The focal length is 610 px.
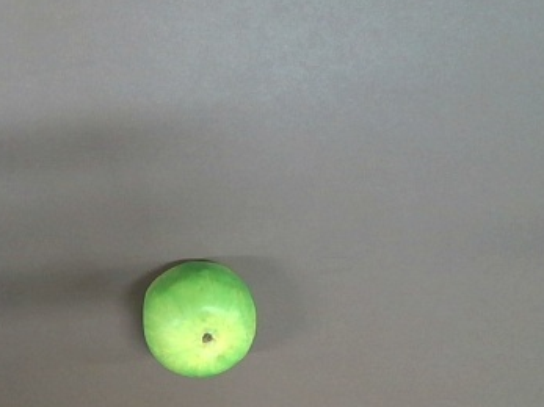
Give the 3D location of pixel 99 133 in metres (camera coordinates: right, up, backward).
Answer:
(-0.120, 0.049, -0.416)

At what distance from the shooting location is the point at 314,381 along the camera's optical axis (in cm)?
47.9

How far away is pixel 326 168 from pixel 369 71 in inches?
2.81

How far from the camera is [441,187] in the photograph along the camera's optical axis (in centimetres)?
46.1

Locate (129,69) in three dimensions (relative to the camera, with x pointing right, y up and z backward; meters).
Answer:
(-0.097, 0.091, -0.411)

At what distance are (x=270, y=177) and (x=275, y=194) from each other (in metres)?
0.013

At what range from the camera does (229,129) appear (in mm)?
429

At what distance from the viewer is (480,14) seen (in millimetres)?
439

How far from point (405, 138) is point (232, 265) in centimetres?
15.2

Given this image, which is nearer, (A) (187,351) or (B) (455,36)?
(A) (187,351)

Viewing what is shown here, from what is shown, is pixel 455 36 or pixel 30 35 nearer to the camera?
pixel 30 35

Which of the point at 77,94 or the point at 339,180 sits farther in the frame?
the point at 339,180

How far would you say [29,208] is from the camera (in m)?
0.419

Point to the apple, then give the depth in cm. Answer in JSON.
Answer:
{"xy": [198, 316], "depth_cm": 38.6}

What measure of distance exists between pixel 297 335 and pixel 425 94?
0.649ft

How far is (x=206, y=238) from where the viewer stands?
443 millimetres

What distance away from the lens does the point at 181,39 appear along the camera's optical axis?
1.352ft

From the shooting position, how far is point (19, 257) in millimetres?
424
